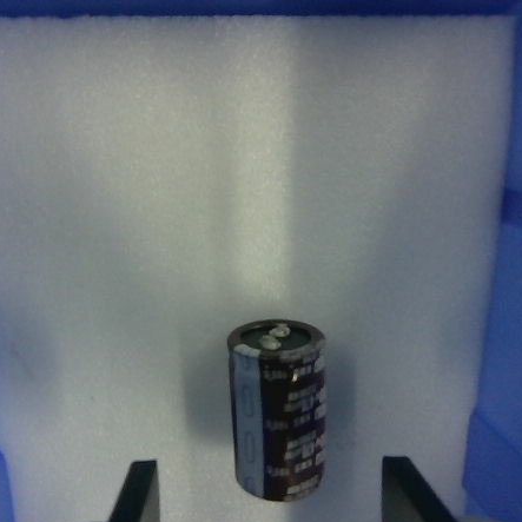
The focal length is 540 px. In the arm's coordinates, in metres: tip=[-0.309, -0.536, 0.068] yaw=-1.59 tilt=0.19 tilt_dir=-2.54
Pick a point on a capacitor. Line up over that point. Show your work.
Capacitor: pixel (278, 394)
Going straight down, the gripper lands at: (257, 445)
Gap right in the image ≈ 0.007 m
Gap up in the image ≈ 0.019 m
Image right, in the arm's axes = (cos(yaw), sin(yaw)) = (cos(-1.59), sin(-1.59)) = (-0.019, -1.000)
Image up, in the arm's axes = (-sin(yaw), cos(yaw)) = (1.000, -0.019)
Move = gap right × image right + gap up × image up = 0.007 × (-0.019, -1.000) + 0.019 × (1.000, -0.019) = (0.019, -0.007) m
Goal = tip + move = (-0.309, -0.536) + (0.019, -0.007) = (-0.290, -0.543) m
Length of the move = √(0.019² + (-0.007)²) = 0.02025 m
Lined up before moving (within 0.02 m)? 0.02025 ≥ 0.02, so no
